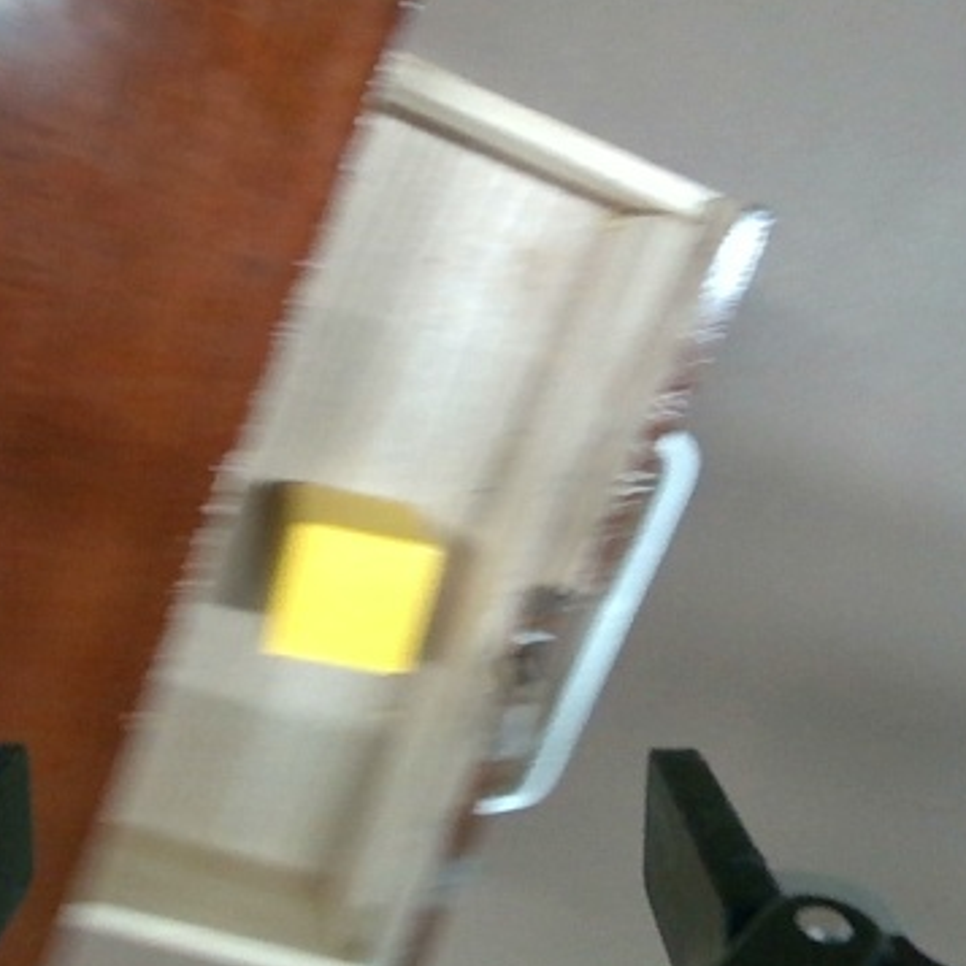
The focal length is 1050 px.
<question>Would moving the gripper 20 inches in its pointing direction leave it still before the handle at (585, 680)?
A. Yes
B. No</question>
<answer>B</answer>
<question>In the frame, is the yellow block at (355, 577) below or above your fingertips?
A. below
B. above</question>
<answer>B</answer>
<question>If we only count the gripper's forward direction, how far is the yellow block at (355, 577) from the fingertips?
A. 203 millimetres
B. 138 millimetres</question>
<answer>A</answer>
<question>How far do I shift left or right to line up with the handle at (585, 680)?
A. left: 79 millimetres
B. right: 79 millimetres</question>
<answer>B</answer>
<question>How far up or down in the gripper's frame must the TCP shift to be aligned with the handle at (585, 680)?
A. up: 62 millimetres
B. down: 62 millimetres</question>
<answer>B</answer>
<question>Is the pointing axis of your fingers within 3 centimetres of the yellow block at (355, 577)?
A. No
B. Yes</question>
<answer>B</answer>
